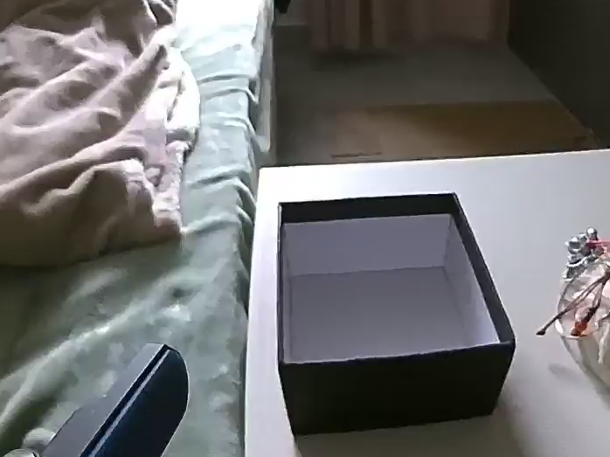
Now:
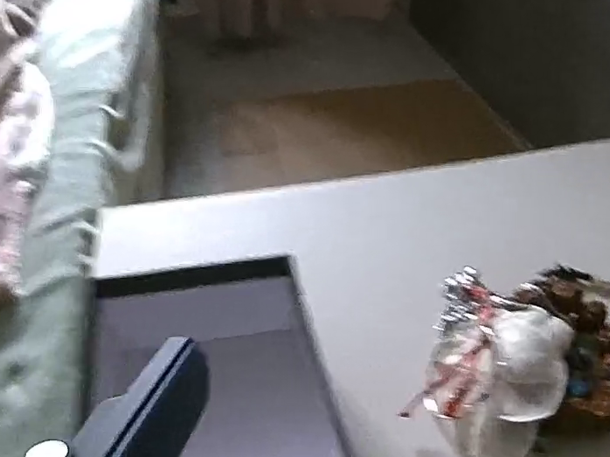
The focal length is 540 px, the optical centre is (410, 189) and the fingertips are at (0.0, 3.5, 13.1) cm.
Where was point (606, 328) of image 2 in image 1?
out of view
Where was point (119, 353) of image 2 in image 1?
[287, 278]
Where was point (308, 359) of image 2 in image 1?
[471, 271]
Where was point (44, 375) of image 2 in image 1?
[208, 297]
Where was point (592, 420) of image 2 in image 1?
out of view
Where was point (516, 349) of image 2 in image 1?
out of view
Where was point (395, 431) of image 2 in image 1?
[532, 345]
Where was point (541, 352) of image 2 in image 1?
out of view
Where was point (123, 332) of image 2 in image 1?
[294, 259]
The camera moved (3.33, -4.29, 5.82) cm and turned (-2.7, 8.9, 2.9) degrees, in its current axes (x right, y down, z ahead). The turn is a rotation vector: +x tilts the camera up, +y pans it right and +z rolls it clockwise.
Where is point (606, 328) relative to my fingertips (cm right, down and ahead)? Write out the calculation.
In image 1: out of view, so can't triangulate
Depth: about 28.1 cm
Right of the camera: about 11.0 cm
Down from the camera: about 7.7 cm
From the fingertips = (right, down, depth) - fingertips = (11.0, 7.7, 28.1) - (0.0, 3.5, 13.1) = (11.0, 4.2, 15.0) cm
Between the fingers? no
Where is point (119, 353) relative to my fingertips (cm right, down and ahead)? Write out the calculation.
In image 1: (287, 278)
Lens distortion: too large to triangulate
Depth: about 21.0 cm
Right of the camera: about -13.1 cm
Down from the camera: about 7.4 cm
From the fingertips = (right, down, depth) - fingertips = (-13.1, 7.4, 21.0) - (0.0, 3.5, 13.1) = (-13.1, 3.9, 7.9) cm
Between the fingers? no
